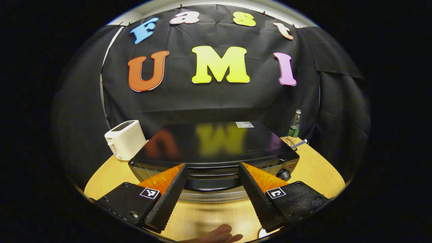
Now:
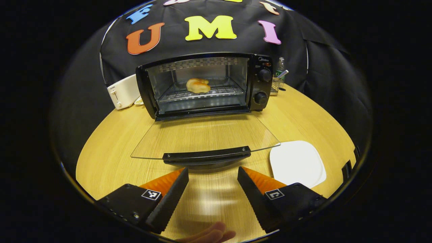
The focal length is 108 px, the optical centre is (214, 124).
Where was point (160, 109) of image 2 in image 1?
hidden
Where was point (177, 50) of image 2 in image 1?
[183, 95]
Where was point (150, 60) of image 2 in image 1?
[152, 104]
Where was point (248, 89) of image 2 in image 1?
hidden
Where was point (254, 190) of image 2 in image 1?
on the gripper
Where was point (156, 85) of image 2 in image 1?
hidden
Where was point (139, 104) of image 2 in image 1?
hidden
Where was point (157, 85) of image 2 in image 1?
hidden
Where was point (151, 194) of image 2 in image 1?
on the gripper
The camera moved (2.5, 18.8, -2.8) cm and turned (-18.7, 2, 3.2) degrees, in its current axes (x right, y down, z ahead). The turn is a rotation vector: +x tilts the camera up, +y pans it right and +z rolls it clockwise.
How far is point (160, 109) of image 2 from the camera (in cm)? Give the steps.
Match in image 1: hidden, so can't triangulate
Estimated depth ≈ 27.5 cm
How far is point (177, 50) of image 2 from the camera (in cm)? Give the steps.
Match in image 1: (183, 95)
Lens distortion: too large to triangulate
Estimated depth ≈ 48.4 cm
